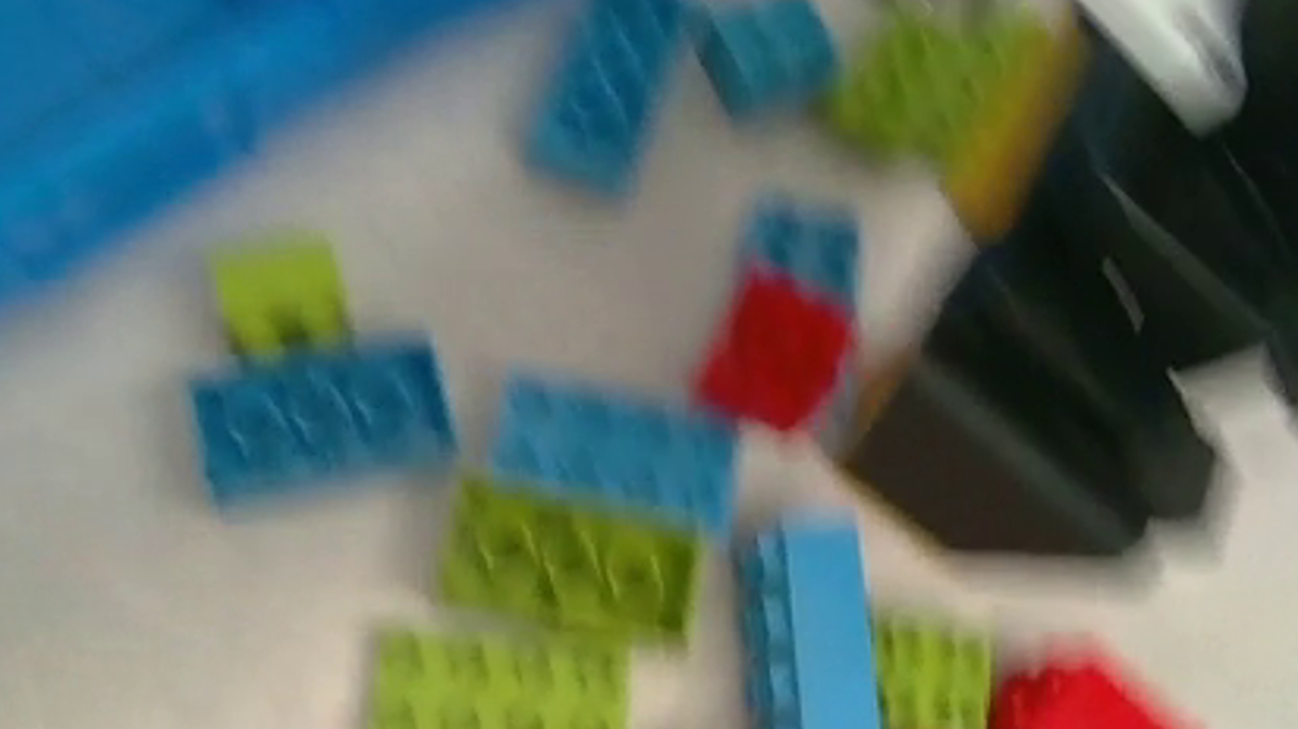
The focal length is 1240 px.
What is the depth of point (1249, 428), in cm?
36.0
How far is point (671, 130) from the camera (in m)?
0.37
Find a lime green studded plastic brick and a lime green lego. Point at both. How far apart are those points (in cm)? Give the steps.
Lime green studded plastic brick: pixel (460, 699), depth ≈ 30.4 cm
Lime green lego: pixel (278, 290), depth ≈ 30.9 cm
Gap across the image ≈ 11.1 cm
Depth gap = 30.9 - 30.4 = 0.5 cm
Straight-line distance = sqrt(gap across the image^2 + depth gap^2) = sqrt(11.1^2 + 0.5^2) = 11.1 cm
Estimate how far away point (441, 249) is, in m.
0.35
